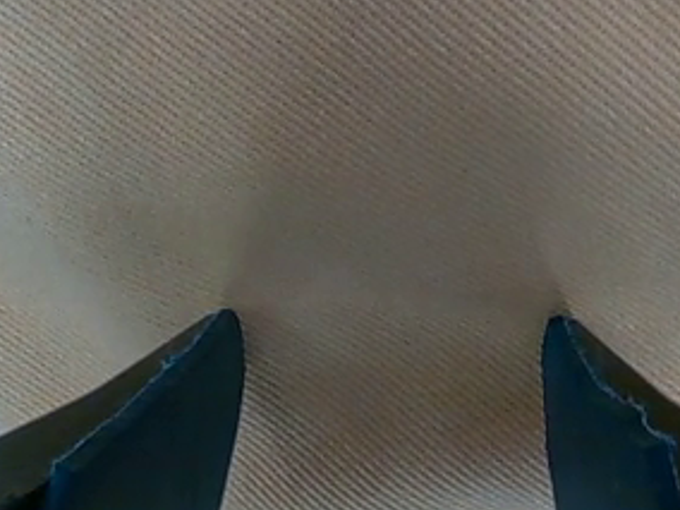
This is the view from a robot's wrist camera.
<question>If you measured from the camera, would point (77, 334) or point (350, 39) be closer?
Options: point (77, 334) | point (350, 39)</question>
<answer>point (350, 39)</answer>
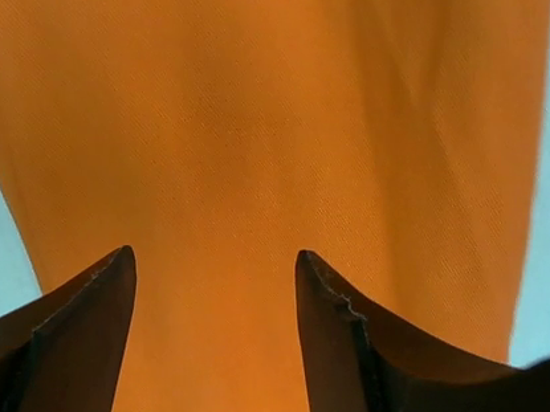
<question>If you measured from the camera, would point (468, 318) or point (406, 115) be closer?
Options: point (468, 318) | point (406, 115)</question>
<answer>point (406, 115)</answer>
